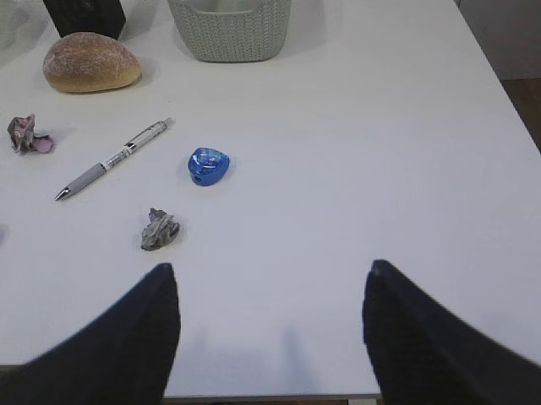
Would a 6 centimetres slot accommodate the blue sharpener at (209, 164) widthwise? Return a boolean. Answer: true
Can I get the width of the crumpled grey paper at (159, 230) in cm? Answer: 2.8 centimetres
